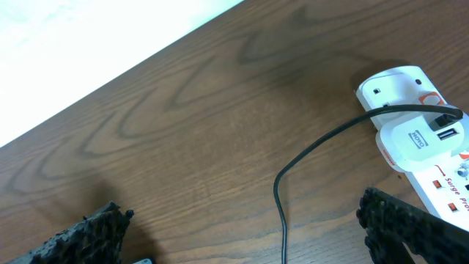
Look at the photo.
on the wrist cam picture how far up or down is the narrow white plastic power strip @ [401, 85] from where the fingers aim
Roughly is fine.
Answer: up 11 mm
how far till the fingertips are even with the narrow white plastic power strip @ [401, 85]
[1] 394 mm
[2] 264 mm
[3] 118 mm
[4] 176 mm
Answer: 4
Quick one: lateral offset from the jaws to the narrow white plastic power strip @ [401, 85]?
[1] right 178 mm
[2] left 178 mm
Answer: 1
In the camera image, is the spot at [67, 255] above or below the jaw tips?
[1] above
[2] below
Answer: 2
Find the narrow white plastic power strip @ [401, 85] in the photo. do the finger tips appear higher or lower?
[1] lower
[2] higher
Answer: 1
